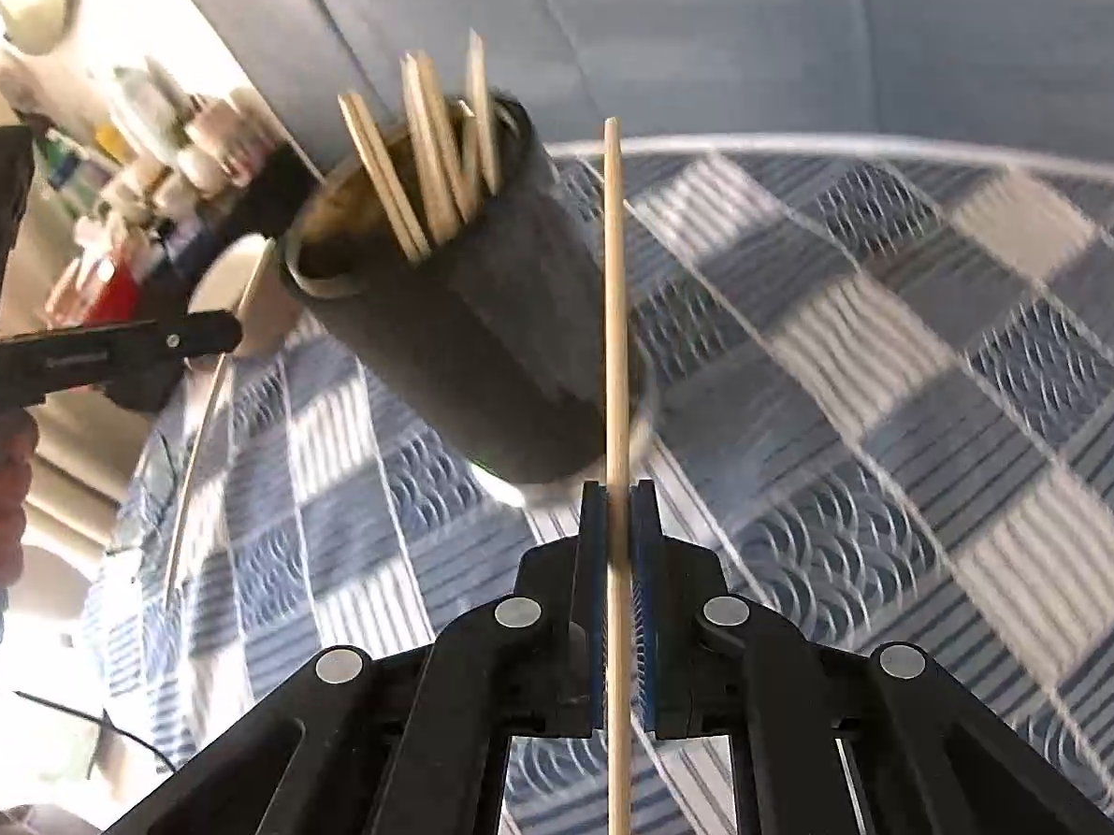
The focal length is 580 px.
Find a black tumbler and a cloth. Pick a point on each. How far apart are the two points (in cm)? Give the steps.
Black tumbler: pixel (484, 337), depth ≈ 18.4 cm
Cloth: pixel (1035, 425), depth ≈ 21.2 cm
Difference across the image ≈ 24.2 cm
Depth difference = 21.2 − 18.4 = 2.8 cm
Total distance = √(difference across the image² + depth difference²) = √(24.2² + 2.8²) = 24.4 cm
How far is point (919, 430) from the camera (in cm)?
23.4
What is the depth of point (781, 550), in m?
0.227
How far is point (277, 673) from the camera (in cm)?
26.1
